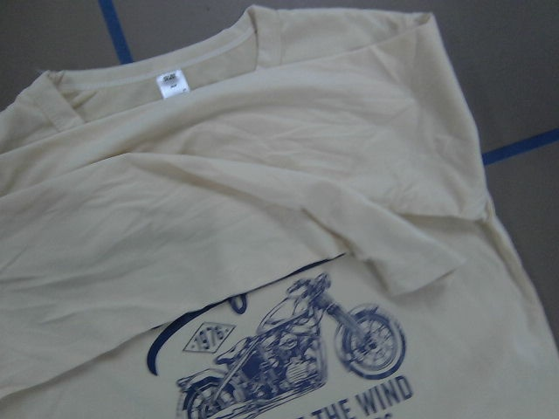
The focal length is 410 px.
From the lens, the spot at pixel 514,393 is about 31 centimeters away.
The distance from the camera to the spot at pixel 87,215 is 30 centimeters.
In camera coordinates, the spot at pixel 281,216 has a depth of 30 centimeters.
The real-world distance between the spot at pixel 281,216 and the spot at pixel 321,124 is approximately 8 centimeters.
